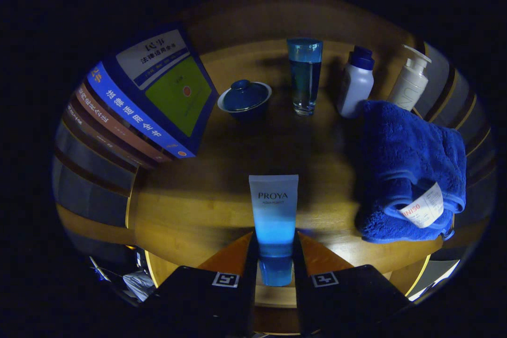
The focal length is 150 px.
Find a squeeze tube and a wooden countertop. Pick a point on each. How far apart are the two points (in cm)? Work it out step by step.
Squeeze tube: at (273, 220), depth ≈ 10.5 cm
Wooden countertop: at (198, 206), depth ≈ 17.8 cm
Difference across the image ≈ 10.1 cm
Depth difference = 17.8 - 10.5 = 7.3 cm
Distance = √(difference across the image² + depth difference²) = √(10.1² + 7.3²) = 12.5 cm
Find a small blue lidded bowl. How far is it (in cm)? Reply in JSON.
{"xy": [245, 97], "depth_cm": 16.8}
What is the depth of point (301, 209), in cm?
16.5
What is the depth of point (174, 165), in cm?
20.8
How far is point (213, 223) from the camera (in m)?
0.168
